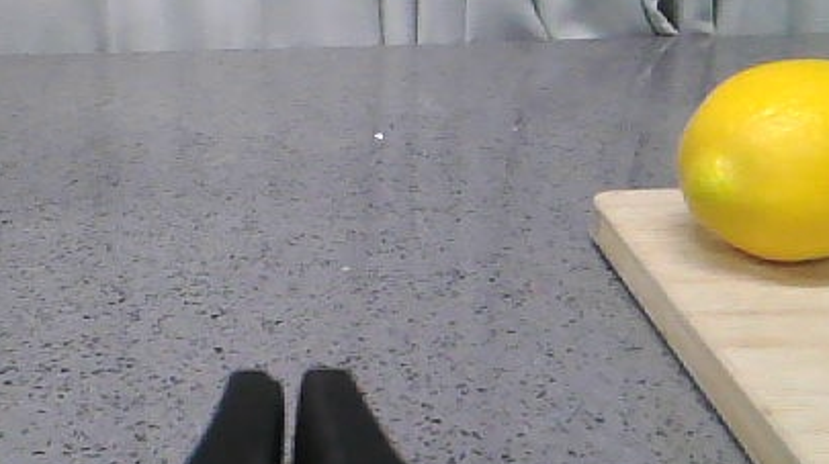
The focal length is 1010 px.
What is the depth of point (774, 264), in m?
0.331
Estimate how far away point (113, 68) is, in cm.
67.0
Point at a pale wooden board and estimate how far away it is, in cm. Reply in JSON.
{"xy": [774, 340], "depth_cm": 28.6}
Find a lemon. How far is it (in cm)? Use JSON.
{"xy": [803, 154], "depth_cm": 30.1}
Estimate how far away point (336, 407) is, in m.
0.100
